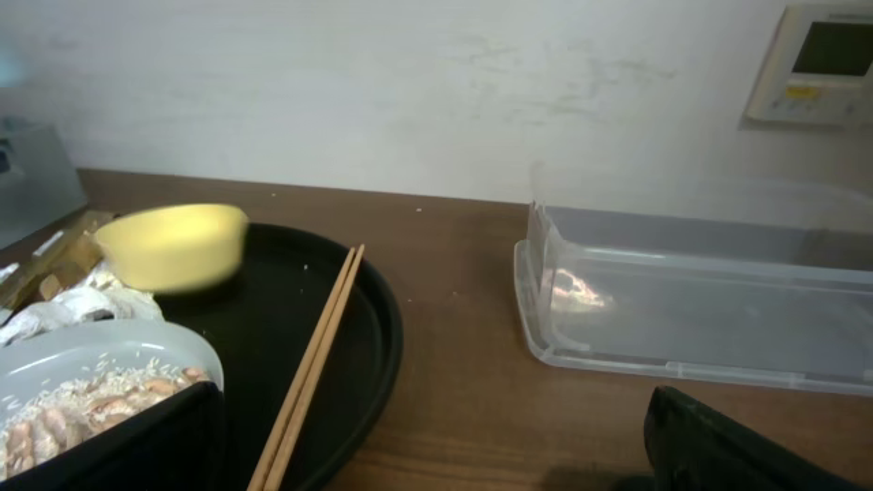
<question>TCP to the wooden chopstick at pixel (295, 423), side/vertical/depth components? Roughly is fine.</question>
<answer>0.09 meters left, 0.14 meters down and 0.13 meters forward to reach the wooden chopstick at pixel (295, 423).</answer>
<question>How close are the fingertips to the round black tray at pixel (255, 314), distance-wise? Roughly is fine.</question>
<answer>About 0.32 meters straight-line.</answer>
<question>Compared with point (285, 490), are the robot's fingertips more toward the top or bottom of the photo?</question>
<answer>The robot's fingertips are nearer the top of the photo than point (285, 490).</answer>
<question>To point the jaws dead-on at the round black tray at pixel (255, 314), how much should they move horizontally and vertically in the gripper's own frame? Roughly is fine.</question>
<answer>In the end effector's frame, pointing the fingers straight at the round black tray at pixel (255, 314) calls for a shift of 0.15 meters left and 0.14 meters down.</answer>
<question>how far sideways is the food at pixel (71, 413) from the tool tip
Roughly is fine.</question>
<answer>Best guess: 0.22 meters left.</answer>
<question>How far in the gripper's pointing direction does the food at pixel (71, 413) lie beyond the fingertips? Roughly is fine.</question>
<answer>0.13 meters from the fingertips.</answer>
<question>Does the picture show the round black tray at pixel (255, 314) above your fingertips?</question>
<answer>Yes.</answer>
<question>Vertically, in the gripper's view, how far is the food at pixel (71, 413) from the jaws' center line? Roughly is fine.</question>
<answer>0.14 meters down in the wrist view.</answer>
